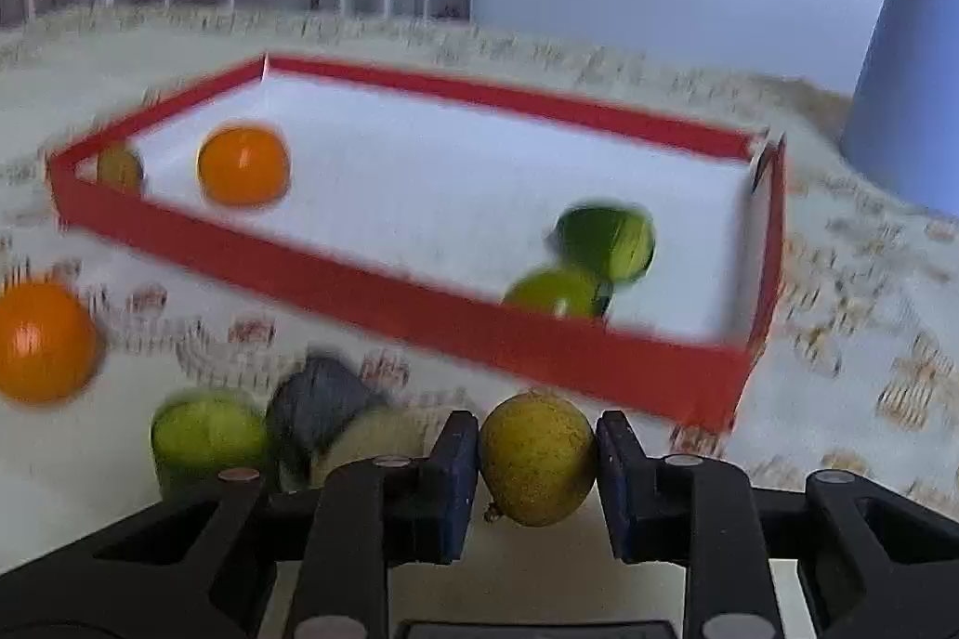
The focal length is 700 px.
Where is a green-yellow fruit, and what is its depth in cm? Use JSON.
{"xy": [539, 463], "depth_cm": 11.9}
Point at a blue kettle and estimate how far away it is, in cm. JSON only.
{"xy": [952, 123], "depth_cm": 37.3}
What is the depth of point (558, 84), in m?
0.50
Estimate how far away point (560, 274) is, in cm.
22.2
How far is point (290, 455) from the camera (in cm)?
15.9
